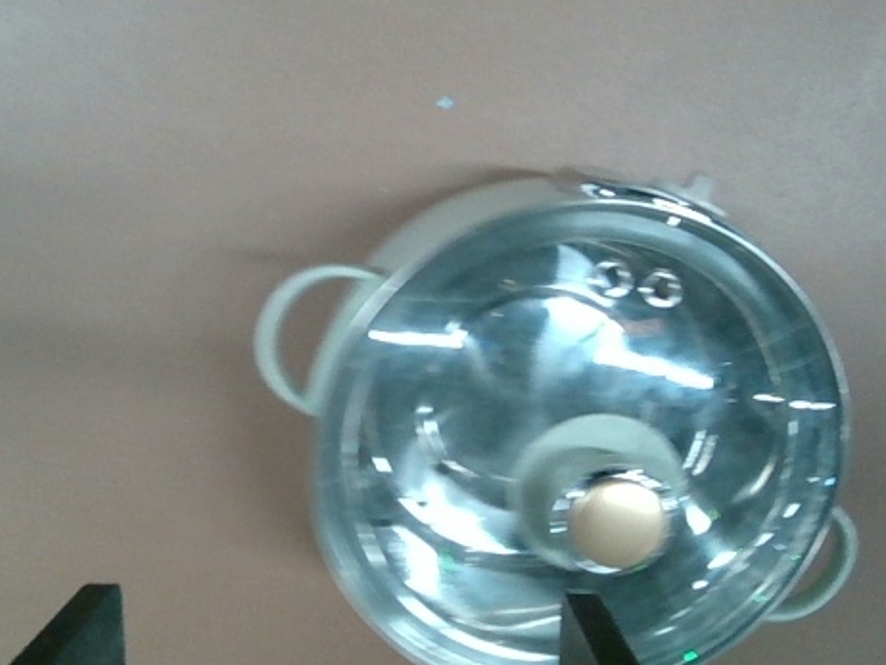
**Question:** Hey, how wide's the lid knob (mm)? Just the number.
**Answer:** 39

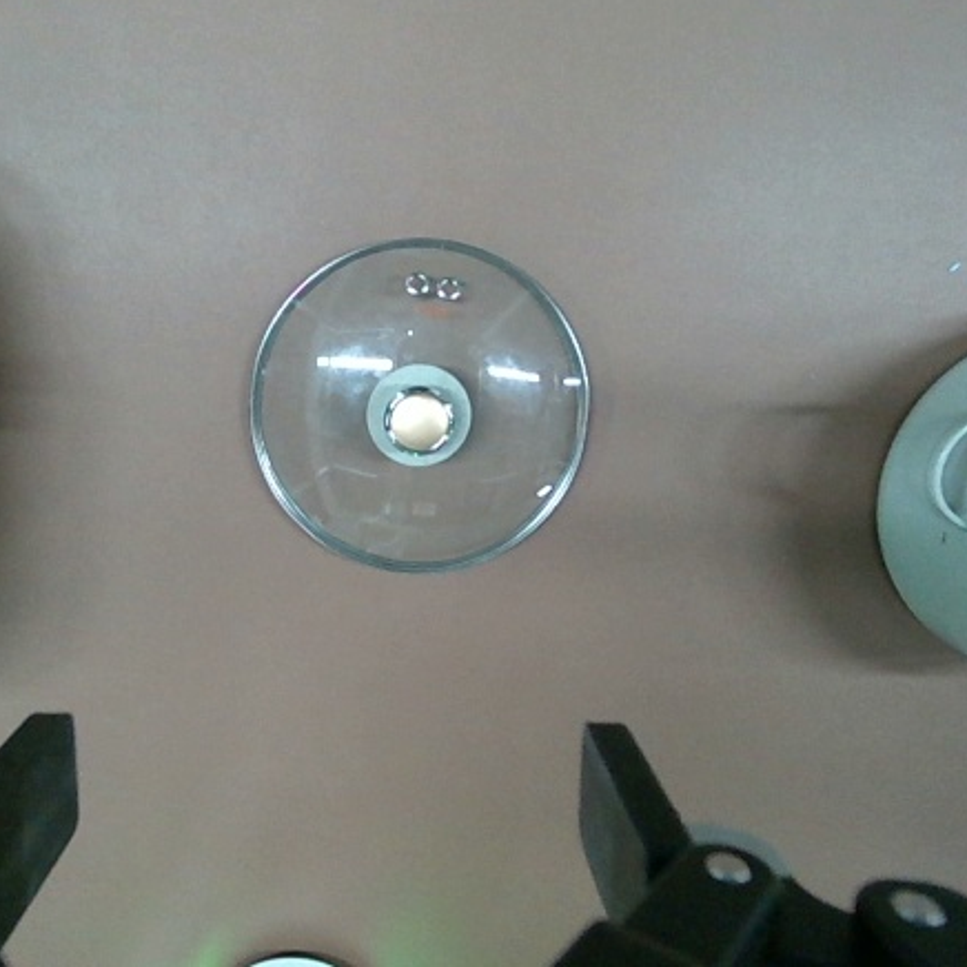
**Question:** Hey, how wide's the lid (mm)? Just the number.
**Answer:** 243

